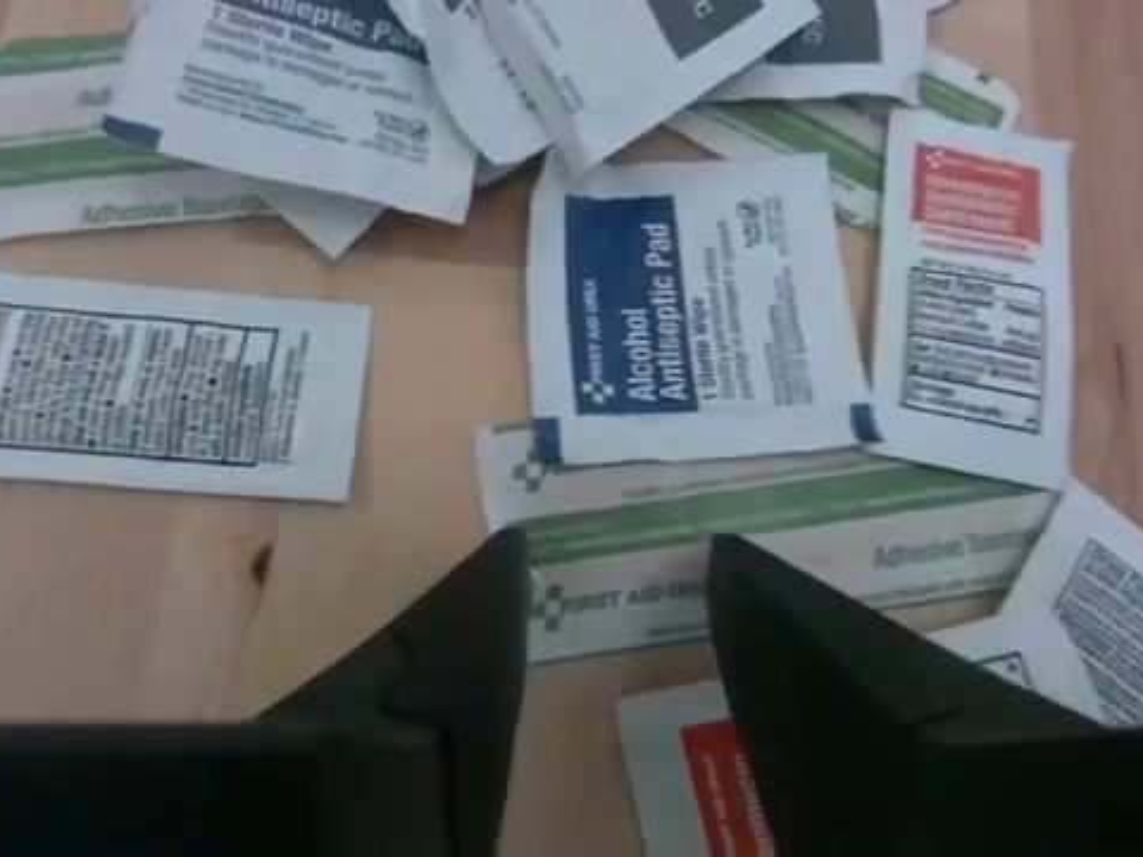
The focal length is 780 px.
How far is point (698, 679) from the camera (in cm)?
9.8
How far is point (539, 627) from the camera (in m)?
0.097
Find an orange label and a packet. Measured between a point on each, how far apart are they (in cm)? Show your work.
Orange label: at (732, 820), depth ~ 9.4 cm
Packet: at (696, 365), depth ~ 10.5 cm
Gap in the image plane ~ 5.6 cm
Depth gap = 10.5 - 9.4 = 1.1 cm
Total distance = sqrt(gap in the image plane**2 + depth gap**2) = sqrt(5.6**2 + 1.1**2) = 5.7 cm
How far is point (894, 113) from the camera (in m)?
0.116
